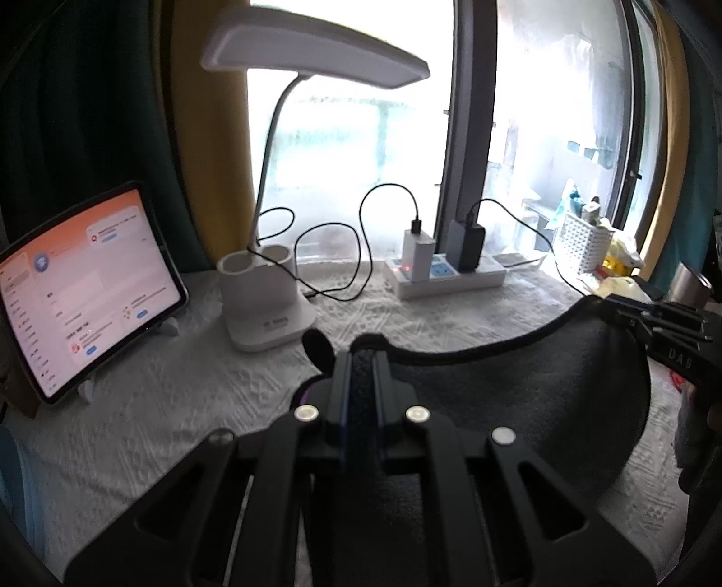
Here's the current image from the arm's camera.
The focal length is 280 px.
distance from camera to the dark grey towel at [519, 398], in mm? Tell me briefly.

Seen from the camera, the dark grey towel at [519, 398] lies at a depth of 127mm.

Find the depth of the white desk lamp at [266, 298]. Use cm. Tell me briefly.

The depth of the white desk lamp at [266, 298] is 29.7cm.

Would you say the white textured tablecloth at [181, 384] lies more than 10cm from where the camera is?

yep

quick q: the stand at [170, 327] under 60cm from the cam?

yep

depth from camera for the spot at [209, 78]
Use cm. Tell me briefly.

The distance between the lens and the spot at [209, 78] is 20.5cm.

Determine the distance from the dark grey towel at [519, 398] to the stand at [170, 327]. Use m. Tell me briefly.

The distance separating the dark grey towel at [519, 398] and the stand at [170, 327] is roughly 0.342m.

